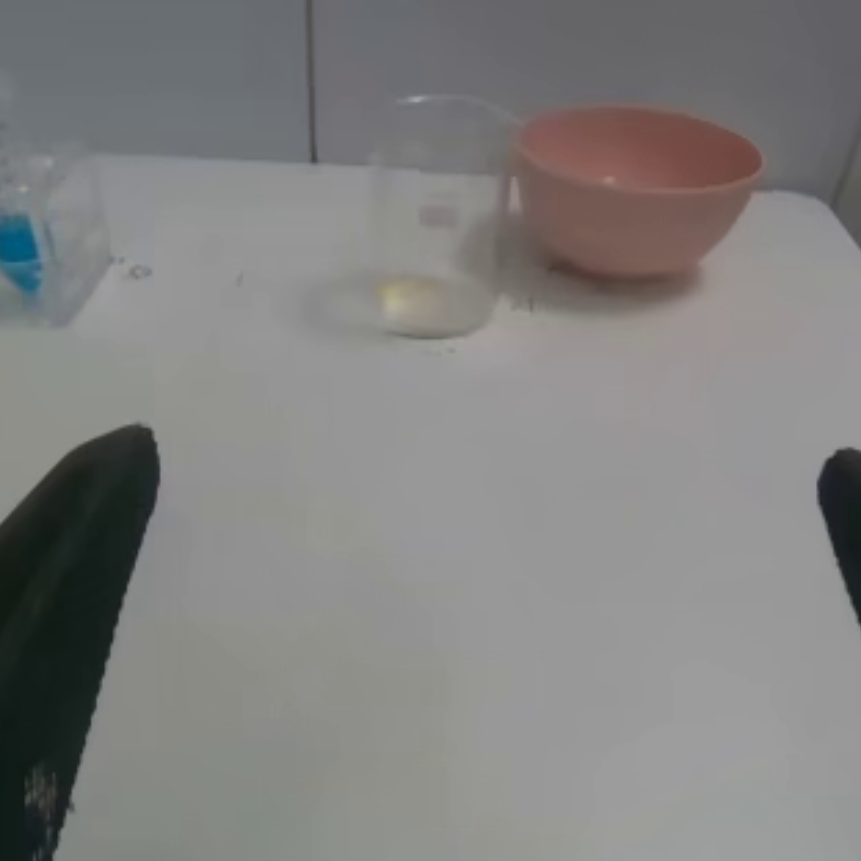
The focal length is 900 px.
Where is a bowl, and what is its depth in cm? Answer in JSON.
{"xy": [619, 191], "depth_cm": 47.8}
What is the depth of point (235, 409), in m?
0.441
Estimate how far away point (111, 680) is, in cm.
31.6
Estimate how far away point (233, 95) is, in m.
0.654
